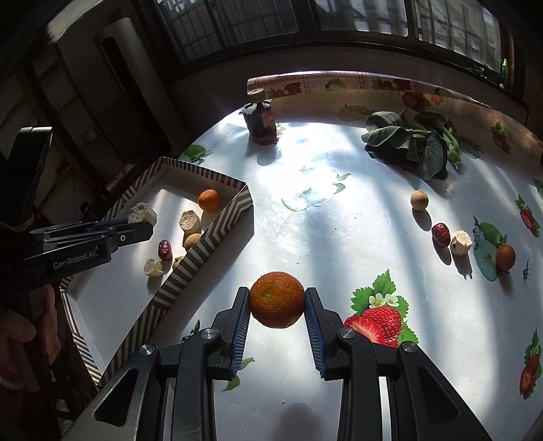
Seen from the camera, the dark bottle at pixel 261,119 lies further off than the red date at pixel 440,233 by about 7.0 in.
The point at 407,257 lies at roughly 7.3 in from the camera.
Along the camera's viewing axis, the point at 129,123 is 50.6 in out.
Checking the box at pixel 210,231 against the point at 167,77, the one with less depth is the box at pixel 210,231.
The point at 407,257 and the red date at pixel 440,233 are 1.9 in apart.
